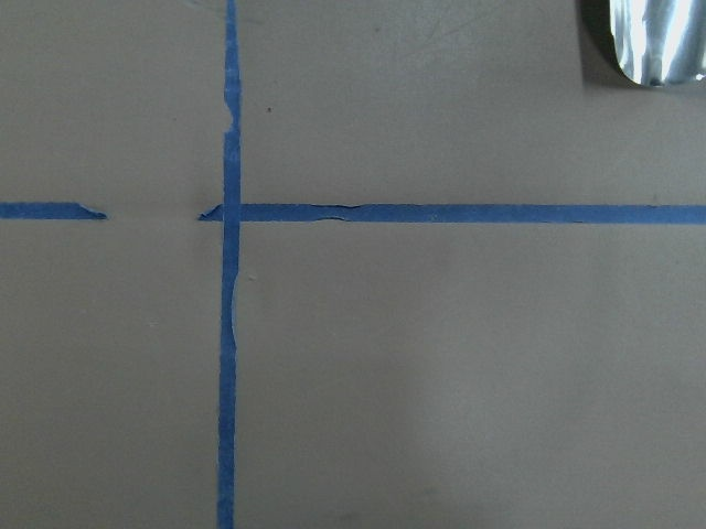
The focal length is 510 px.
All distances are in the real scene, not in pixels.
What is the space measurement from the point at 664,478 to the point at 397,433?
0.481 feet

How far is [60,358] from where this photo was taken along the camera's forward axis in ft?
0.987

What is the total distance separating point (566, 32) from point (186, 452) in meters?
0.318

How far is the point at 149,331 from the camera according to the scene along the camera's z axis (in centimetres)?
29.7

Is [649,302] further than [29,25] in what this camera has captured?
No

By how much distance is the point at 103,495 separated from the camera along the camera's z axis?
30.0cm

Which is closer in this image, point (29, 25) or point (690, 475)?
point (690, 475)

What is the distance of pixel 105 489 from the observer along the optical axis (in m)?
0.300

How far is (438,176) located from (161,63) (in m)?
0.171

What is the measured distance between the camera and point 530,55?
0.911ft

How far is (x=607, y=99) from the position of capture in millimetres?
275

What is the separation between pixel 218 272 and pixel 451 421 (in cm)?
15.6

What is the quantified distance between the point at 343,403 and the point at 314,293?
65mm

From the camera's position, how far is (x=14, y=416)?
0.303 metres

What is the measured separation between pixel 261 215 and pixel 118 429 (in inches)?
5.98

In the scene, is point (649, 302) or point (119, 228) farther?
point (119, 228)

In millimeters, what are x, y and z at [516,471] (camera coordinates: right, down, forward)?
(90, 116, 282)

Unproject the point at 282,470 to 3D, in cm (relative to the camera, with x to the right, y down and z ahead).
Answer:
(-4.1, 11.9, 29.2)

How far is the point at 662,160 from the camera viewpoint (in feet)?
0.898

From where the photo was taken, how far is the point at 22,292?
302 millimetres

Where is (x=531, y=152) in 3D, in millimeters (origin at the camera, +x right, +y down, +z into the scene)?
(96, -60, 279)
